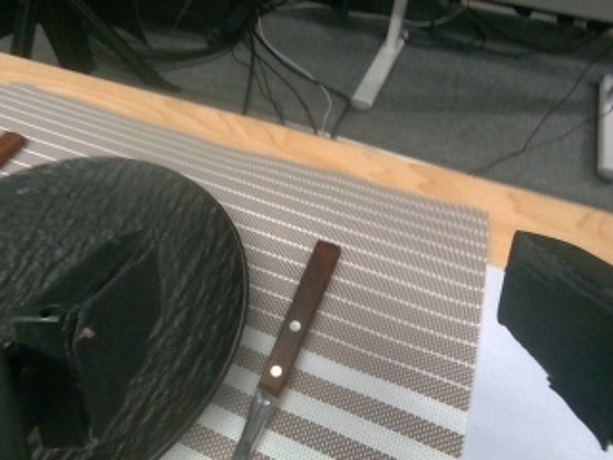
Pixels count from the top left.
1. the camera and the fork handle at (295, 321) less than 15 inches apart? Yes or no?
yes
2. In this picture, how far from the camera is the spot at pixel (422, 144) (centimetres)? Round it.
128
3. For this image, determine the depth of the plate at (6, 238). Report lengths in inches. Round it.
10
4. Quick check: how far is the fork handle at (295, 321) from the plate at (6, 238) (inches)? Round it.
7
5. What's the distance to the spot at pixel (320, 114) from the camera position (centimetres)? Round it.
135
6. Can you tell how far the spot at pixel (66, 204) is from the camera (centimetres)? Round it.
26
